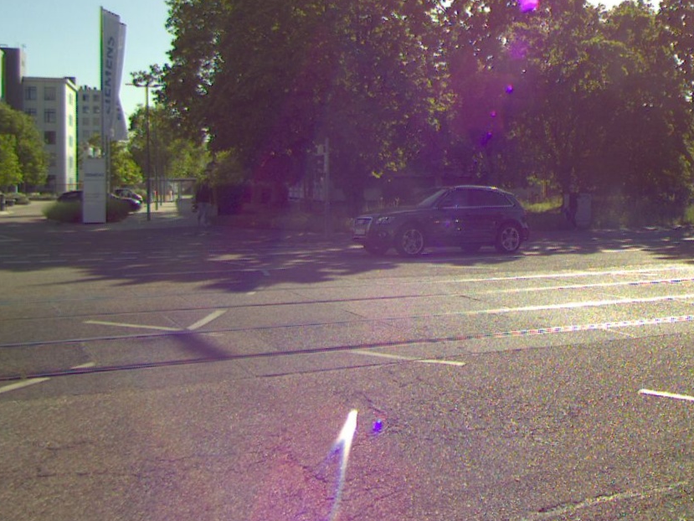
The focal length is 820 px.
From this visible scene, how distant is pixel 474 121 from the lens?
32.0 m

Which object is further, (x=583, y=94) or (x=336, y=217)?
(x=583, y=94)

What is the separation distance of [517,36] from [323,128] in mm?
10414

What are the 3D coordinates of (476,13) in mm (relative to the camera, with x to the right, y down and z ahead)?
(5393, -9892, 33454)

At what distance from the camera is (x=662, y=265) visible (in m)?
14.1

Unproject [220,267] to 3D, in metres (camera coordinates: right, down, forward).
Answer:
(-2.08, 0.09, 14.43)

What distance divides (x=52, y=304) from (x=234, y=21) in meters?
25.0

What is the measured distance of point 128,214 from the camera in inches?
1495

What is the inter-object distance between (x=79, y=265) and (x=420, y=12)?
1827 cm

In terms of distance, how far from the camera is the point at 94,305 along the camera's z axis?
9.93m

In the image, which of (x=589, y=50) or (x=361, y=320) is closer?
(x=361, y=320)

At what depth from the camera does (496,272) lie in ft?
43.4

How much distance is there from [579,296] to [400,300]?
2336 mm

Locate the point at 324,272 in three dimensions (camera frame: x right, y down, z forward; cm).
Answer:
(-33, 18, 1325)

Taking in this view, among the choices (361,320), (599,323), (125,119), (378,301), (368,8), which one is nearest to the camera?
(599,323)

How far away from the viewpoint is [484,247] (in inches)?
771

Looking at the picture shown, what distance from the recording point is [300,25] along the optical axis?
102 feet

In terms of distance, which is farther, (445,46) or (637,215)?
(637,215)

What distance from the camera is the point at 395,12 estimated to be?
33.1 meters

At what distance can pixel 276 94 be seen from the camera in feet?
103

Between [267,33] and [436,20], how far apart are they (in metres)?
6.69

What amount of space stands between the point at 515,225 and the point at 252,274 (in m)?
9.30

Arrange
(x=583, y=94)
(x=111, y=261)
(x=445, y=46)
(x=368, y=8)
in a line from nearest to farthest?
1. (x=111, y=261)
2. (x=445, y=46)
3. (x=368, y=8)
4. (x=583, y=94)
